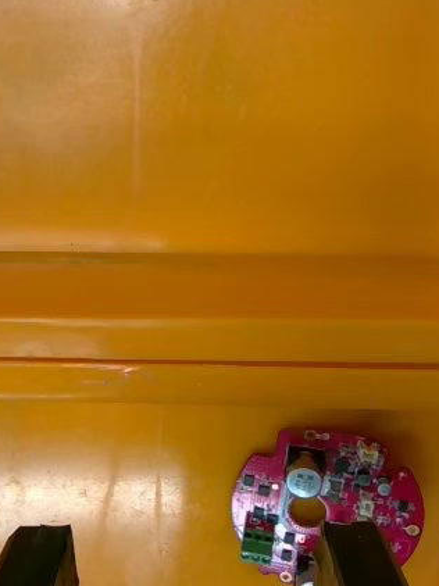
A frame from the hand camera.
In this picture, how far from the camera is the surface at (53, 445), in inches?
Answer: approximately 10.4 in
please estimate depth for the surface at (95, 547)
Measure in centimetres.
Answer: approximately 28.3 cm
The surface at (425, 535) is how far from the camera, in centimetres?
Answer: approximately 28.0 cm
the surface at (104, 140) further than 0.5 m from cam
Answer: no
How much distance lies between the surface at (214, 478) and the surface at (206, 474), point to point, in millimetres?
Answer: approximately 5 mm
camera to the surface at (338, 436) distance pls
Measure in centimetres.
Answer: approximately 25.5 cm
